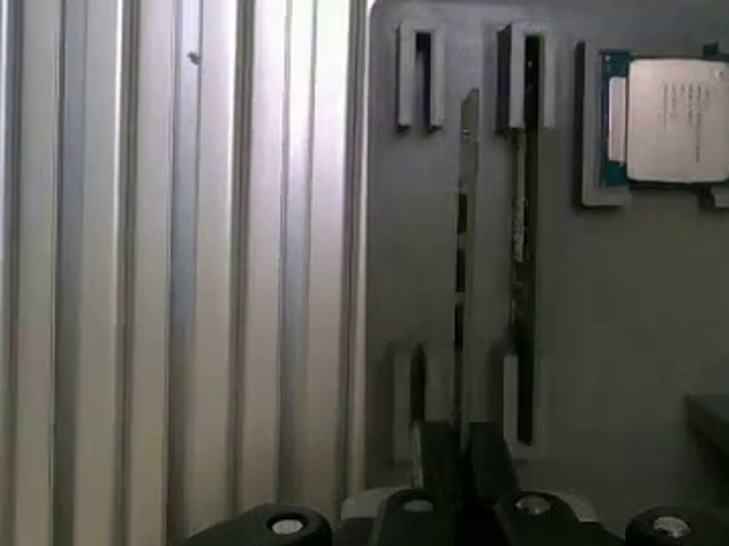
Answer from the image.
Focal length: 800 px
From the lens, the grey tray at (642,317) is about 11.3 in away.
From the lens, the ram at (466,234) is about 11.1 in away.
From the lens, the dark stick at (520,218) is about 10.9 in away.
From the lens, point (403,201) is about 11.1 in away.
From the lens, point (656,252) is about 11.2 in away.
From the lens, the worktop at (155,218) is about 11.4 in away.
